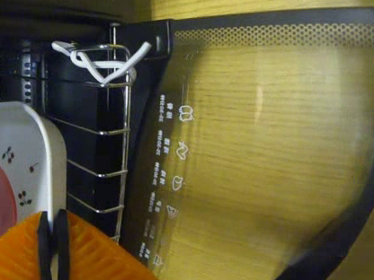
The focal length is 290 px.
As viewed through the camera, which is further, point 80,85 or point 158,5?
point 158,5

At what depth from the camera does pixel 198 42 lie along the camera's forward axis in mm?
147

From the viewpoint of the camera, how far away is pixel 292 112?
13.2cm

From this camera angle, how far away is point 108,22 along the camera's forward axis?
0.451 feet

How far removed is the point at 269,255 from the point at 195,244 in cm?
4.9

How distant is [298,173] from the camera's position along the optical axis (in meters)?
0.134

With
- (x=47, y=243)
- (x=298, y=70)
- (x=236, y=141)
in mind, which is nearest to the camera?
(x=47, y=243)

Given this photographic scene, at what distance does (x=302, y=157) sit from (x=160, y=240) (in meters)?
0.105

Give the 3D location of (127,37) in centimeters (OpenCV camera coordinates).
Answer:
(-2.7, -5.8, 13.3)

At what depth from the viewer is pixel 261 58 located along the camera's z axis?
13.4cm

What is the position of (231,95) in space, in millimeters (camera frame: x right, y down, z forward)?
(24, -24, 147)

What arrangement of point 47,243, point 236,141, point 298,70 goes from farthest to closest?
point 236,141, point 298,70, point 47,243

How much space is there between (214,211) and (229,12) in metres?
0.121

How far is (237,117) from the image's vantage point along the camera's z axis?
0.147 m

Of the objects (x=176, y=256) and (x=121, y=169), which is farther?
(x=176, y=256)

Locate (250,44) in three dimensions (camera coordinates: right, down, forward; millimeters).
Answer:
(35, -50, 135)

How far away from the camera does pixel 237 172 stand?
15.1 cm

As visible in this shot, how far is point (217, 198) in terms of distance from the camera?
159mm

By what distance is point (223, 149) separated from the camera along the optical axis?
0.154 metres

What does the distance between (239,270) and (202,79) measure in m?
0.127

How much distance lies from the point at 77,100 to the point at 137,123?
33mm

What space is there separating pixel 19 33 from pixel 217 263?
7.13 inches

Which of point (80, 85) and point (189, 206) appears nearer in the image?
point (80, 85)
